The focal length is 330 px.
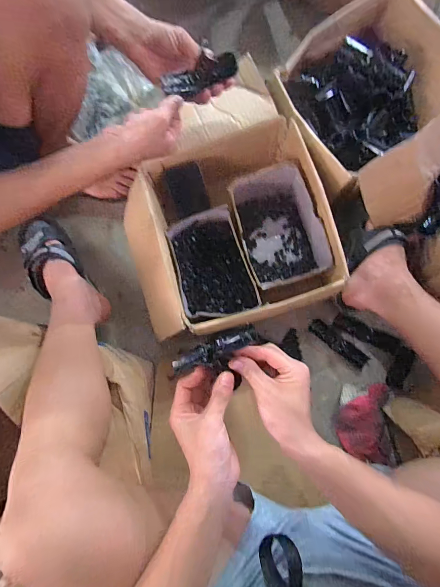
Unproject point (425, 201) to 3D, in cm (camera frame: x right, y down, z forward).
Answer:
(35.6, -16.0, 56.4)

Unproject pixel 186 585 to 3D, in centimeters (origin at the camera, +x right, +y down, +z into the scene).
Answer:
(-3.5, 30.4, 34.1)

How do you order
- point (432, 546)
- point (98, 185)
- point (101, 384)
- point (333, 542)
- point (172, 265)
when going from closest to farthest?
point (432, 546)
point (333, 542)
point (101, 384)
point (172, 265)
point (98, 185)

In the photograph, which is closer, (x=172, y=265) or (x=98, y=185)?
(x=172, y=265)

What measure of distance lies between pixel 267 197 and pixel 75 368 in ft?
1.614

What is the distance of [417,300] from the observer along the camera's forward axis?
546 mm

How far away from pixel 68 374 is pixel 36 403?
6.4 cm

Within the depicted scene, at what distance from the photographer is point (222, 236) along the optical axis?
24.72 inches

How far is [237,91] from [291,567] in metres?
0.738

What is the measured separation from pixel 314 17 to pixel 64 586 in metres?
1.085

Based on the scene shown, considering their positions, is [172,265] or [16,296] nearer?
[172,265]

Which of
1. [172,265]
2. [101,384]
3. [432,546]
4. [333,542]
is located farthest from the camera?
[172,265]

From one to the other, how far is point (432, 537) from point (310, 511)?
21.3 cm

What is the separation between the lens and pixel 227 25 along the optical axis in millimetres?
786

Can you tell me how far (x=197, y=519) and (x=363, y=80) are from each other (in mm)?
746

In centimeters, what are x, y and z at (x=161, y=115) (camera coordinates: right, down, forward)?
(-7.7, -23.6, 43.4)

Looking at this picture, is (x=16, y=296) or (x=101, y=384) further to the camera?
(x=16, y=296)

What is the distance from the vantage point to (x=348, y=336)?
2.137 ft

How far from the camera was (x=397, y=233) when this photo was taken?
0.579 m

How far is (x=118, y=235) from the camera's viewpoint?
72.3cm

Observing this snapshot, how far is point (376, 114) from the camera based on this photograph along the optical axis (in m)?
0.607

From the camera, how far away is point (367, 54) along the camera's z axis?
0.590m

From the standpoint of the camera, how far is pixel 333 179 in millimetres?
582
